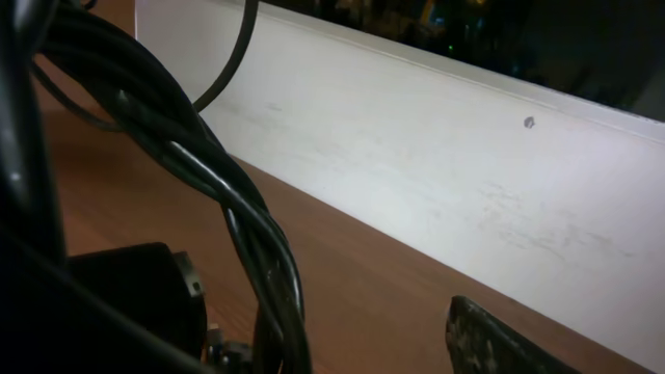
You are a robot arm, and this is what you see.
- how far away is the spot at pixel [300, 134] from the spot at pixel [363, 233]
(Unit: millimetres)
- About 277 millimetres apart.
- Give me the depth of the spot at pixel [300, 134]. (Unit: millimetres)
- It's roughly 812 millimetres from the lens.
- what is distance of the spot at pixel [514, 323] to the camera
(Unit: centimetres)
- That's 62.0 centimetres.
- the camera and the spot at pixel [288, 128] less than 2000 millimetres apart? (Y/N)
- Y
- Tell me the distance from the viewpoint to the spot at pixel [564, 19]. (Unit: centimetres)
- Depth: 83.0 centimetres.
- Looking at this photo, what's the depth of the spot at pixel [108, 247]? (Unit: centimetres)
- I'd say 51.9 centimetres.
